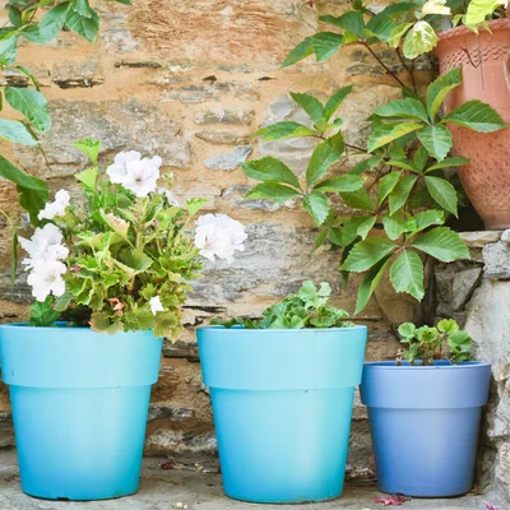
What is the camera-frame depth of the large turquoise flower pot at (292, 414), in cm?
309.9
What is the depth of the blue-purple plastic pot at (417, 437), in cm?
315.1
